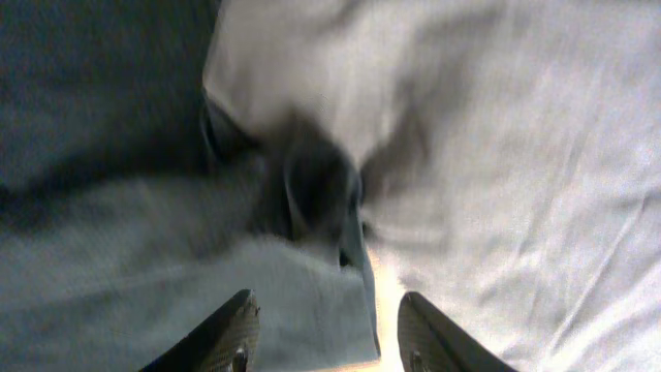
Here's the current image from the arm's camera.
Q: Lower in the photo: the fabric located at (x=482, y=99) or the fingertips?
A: The fingertips are lower in the photo.
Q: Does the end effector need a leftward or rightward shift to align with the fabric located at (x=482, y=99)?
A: Confirmed: right.
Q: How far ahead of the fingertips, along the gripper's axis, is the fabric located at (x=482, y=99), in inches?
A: Approx. 1 in.
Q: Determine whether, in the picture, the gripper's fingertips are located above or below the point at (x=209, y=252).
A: In the picture, the gripper's fingertips are below the point at (x=209, y=252).
